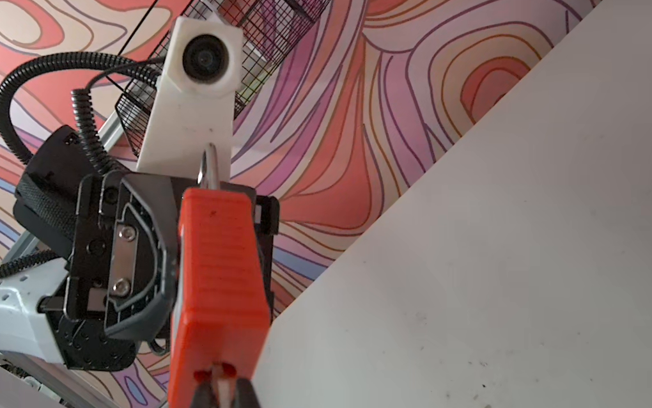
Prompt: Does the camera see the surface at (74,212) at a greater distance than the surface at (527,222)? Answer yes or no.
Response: no

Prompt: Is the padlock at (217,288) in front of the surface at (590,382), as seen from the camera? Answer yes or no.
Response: yes

